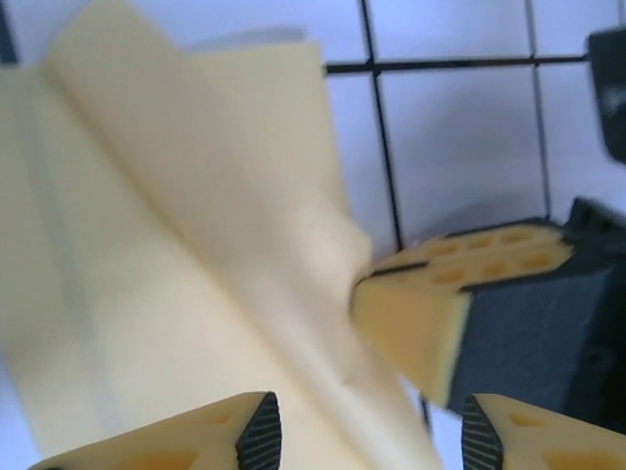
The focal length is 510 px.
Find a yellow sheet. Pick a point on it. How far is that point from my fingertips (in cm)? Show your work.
Where the fingertips would meet: at (371, 416), depth ≈ 9.4 cm
Yellow sheet: at (132, 319), depth ≈ 11.8 cm
Ahead = object depth - fingertip depth = 11.8 - 9.4 = 2.4 cm
Right of the fingertips ≈ -5.6 cm
Down from the fingertips ≈ -1.4 cm
Total distance = √(ahead² + right² + down²) = √(2.4² + (-5.6)² + (-1.4)²) = 6.3 cm
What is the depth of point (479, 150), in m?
0.202
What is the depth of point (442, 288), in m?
0.135
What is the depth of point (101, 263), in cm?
11.3
